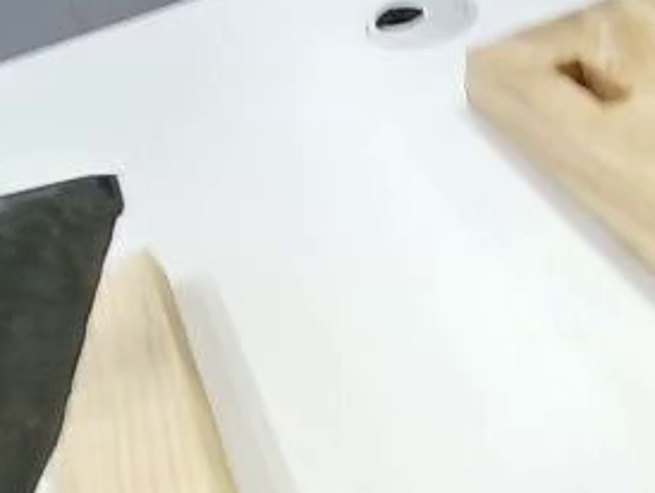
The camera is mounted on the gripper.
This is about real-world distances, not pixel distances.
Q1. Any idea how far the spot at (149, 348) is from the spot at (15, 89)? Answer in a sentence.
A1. The direct distance between the spot at (149, 348) and the spot at (15, 89) works out to 28.7 centimeters.

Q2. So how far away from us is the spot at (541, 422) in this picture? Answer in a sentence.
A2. Relative to the camera, the spot at (541, 422) sits at a depth of 21.7 centimeters.

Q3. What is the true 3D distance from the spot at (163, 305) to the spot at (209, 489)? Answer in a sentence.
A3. As the crow flies, the spot at (163, 305) to the spot at (209, 489) is 7.2 centimeters.

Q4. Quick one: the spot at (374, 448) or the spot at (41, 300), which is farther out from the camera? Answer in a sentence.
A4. Seen from the camera, of the spot at (41, 300) and the spot at (374, 448) the further one is the spot at (374, 448).

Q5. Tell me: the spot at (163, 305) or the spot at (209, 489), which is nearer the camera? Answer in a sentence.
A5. Of the spot at (163, 305) and the spot at (209, 489), the shallower in depth is the spot at (209, 489).

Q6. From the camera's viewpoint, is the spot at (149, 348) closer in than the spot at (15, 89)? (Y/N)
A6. Y

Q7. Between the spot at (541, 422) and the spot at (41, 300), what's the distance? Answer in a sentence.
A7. The 3D distance between the spot at (541, 422) and the spot at (41, 300) comes to 17.0 centimeters.

